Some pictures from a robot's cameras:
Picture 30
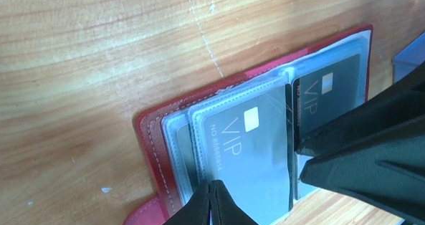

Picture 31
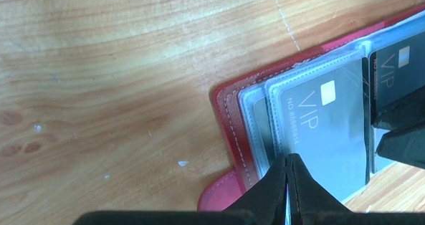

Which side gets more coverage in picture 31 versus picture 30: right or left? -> left
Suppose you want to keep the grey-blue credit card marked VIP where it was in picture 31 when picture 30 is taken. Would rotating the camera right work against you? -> yes
